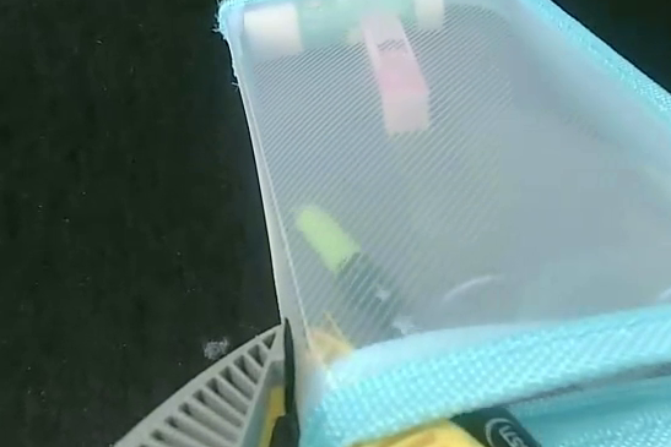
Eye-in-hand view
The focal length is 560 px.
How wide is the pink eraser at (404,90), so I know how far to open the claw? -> It measures about 1.9 cm.
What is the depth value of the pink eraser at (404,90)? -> Looks like 23.7 cm.
